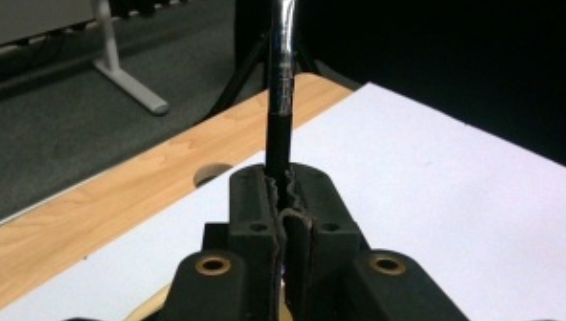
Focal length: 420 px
- Could you estimate how far the spot at pixel (x=373, y=172) is from the camera?
- 40.7 cm
- Tell me if the spot at pixel (x=54, y=67) is beyond 400 cm from the camera.
- nope
- What distance separates the spot at pixel (x=486, y=218) from the camera?
- 37.4 cm
- Report the depth value at the spot at pixel (x=195, y=111).
- 156.5 cm
